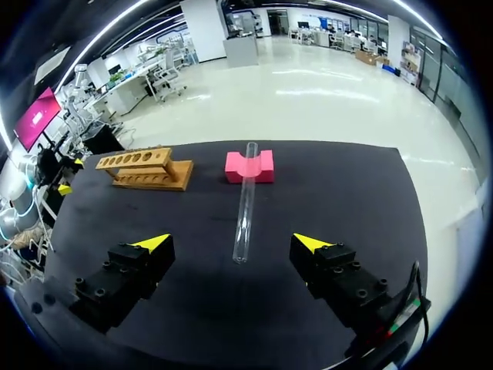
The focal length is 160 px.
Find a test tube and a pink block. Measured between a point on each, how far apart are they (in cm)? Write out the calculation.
Test tube: at (243, 227), depth ≈ 24.2 cm
Pink block: at (239, 169), depth ≈ 26.9 cm
Gap in the image plane ≈ 9.0 cm
Depth gap = 26.9 - 24.2 = 2.7 cm
Total distance = √(gap in the image plane² + depth gap²) = √(9.0² + 2.7²) = 9.4 cm
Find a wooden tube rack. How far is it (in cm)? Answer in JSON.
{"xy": [168, 173], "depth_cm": 28.3}
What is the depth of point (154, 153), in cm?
25.7
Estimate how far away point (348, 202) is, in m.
0.228
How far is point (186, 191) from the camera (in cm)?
30.1
